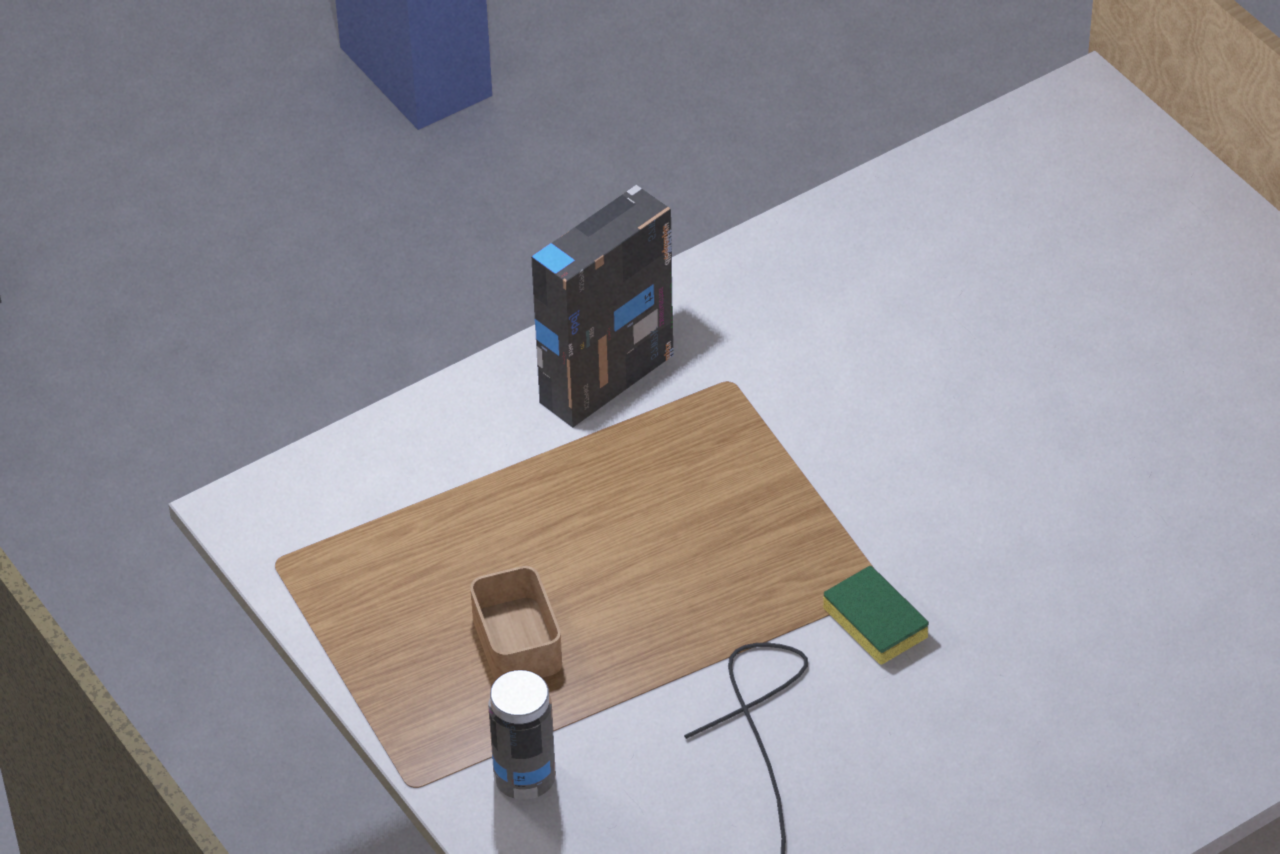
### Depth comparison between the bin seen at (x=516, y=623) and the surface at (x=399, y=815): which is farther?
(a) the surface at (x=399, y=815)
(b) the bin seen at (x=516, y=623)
(a)

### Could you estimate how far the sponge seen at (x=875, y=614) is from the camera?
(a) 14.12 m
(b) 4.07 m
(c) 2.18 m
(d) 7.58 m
(b)

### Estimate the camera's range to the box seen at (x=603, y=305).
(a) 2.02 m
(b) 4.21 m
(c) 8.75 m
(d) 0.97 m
(b)

